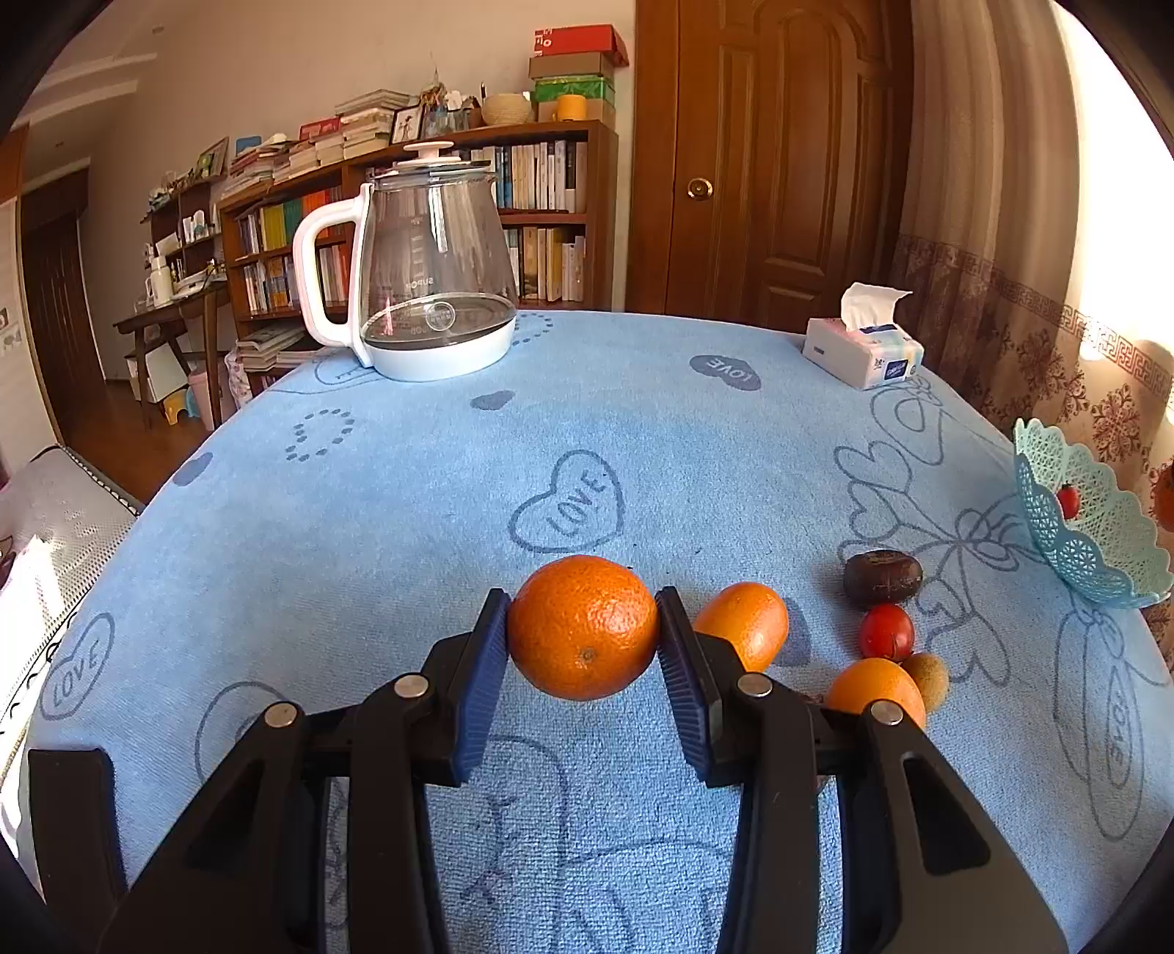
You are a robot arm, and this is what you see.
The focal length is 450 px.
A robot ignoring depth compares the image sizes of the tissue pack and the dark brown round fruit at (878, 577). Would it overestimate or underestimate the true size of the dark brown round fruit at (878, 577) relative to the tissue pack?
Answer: overestimate
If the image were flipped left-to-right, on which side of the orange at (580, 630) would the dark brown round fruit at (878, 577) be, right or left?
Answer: left
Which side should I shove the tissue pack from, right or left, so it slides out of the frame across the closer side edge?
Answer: left
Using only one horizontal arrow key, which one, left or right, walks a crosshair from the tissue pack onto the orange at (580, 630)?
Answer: left
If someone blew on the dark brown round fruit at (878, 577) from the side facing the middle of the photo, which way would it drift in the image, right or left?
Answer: right
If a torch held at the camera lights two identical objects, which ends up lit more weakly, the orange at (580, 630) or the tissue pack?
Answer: the tissue pack
